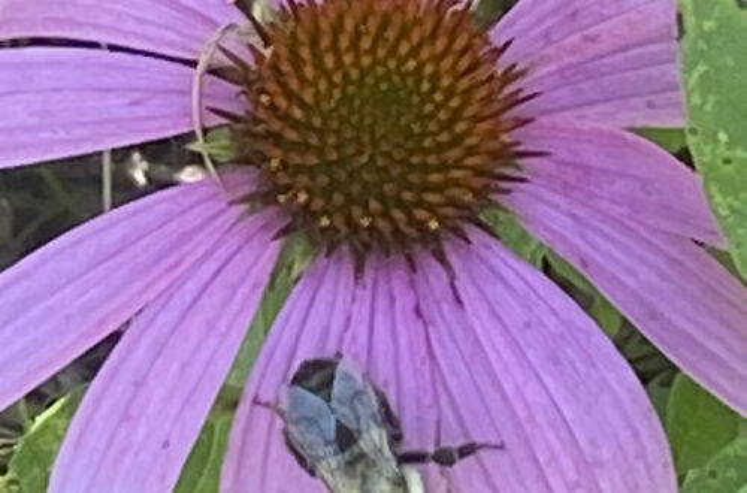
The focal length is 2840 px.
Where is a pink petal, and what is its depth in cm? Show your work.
Location: (620, 177)
Edge pixels: (517, 132), (725, 241)
Size in the image = sqrt((725 - 517)^2 + (241 - 132)^2) = 235 px
True size ≈ 2.1 cm
Distance from the camera = focal length * true size / size in the image = 2840 * 2.1 / 235 = 25.4 cm
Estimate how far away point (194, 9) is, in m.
0.256
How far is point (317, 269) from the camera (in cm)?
25.4
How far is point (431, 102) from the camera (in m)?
0.252
